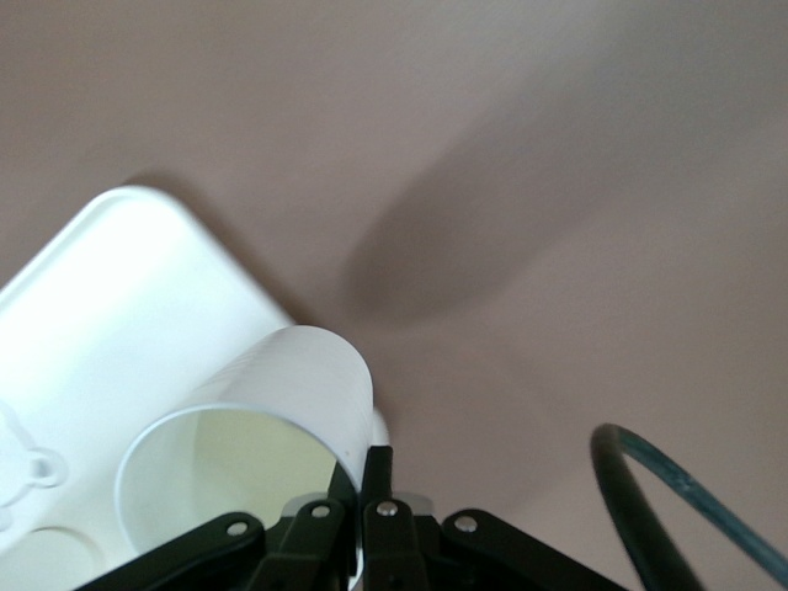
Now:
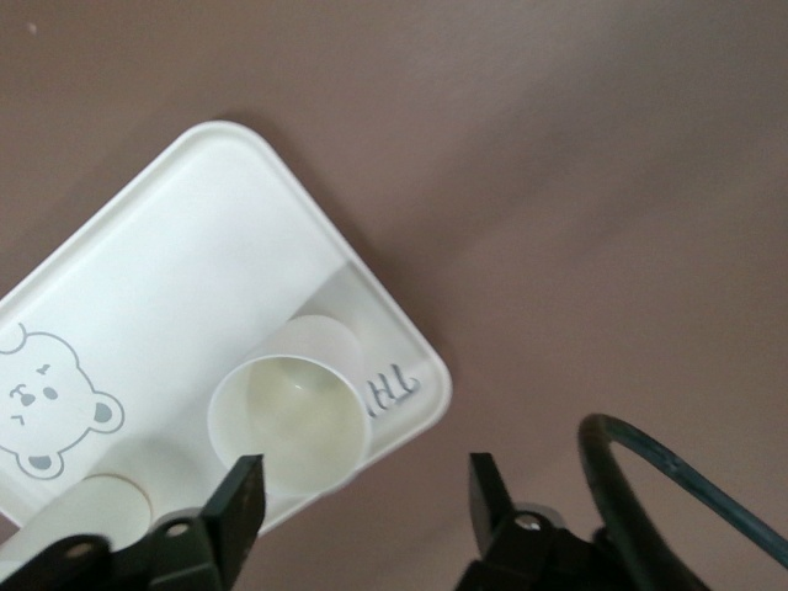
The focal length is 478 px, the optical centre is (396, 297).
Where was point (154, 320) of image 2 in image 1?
[84, 379]
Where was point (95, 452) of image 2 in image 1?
[37, 506]
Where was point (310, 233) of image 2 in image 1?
[230, 291]
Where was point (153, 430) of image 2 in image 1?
[93, 483]
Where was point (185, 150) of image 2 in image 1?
[96, 215]
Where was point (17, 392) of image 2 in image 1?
out of view
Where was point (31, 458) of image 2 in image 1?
out of view
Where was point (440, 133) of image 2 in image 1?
[353, 188]
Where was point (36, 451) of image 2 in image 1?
out of view
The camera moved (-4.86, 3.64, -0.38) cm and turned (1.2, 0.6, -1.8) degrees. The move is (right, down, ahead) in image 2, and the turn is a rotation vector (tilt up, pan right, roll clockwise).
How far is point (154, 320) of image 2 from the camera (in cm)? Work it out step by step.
Match in image 1: (84, 379)
Lens distortion: small
Without the rotation = (84, 379) rotated by (-1.2, -0.6, 1.8) degrees = (73, 380)
Disparity in x = 73 - 154 = -81 px
Pixels from centre = 73 - 396 = -323 px
Depth = (focal length * move right - pixels from centre * move ahead) / disparity = (478 * (-4.86) - (-323) * (-0.38)) / (-81) = (-2323.08 - 122.74) / (-81) = -2445.82 / (-81) = 30.2 cm
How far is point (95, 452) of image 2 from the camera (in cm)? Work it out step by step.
Match in image 1: (37, 506)
Lens distortion: small
Without the rotation = (37, 506) rotated by (-1.2, -0.6, 1.8) degrees = (19, 508)
Disparity in x = 19 - 95 = -76 px
Pixels from centre = 19 - 396 = -377 px
Depth = (focal length * move right - pixels from centre * move ahead) / disparity = (478 * (-4.86) - (-377) * (-0.38)) / (-76) = (-2323.08 - 143.26) / (-76) = -2466.34 / (-76) = 32.5 cm
